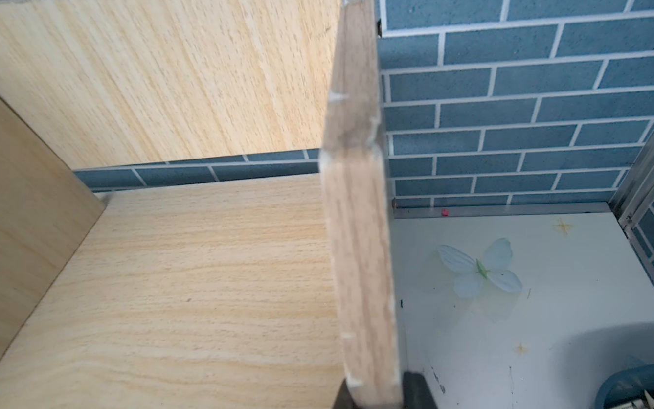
From the lens, the spot at pixel (481, 98) is about 38.9 centimeters away.
From the lens, the spot at pixel (387, 398) is about 6.9 centimeters away.
From the lens, the spot at pixel (196, 225) is about 21.7 centimeters away.
From the lens, the spot at pixel (219, 336) is about 17.0 centimeters away.
From the lens, the spot at pixel (210, 16) is about 15.1 centimeters away.
From the lens, the spot at pixel (641, 79) is about 34.5 centimeters away.
Judging by eye, the spot at pixel (117, 384) is 16.4 centimeters from the camera.
The vector from the spot at pixel (210, 16) to the spot at pixel (387, 398) has a length of 15.5 centimeters.
